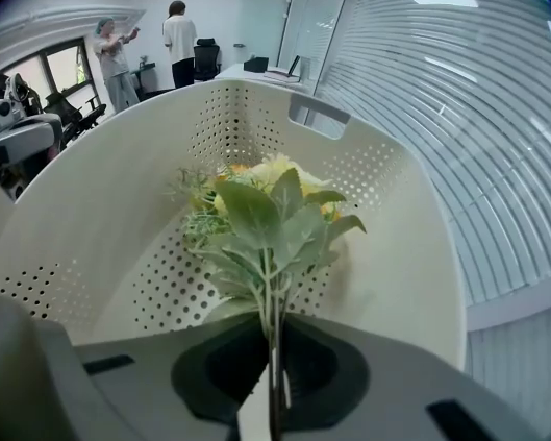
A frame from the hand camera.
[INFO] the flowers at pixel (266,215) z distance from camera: 0.104 metres
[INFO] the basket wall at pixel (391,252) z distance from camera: 0.113 metres
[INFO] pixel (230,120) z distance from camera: 0.201 metres
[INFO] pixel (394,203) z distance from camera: 0.137 metres
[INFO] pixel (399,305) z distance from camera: 0.077 metres
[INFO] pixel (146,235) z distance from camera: 0.155 metres
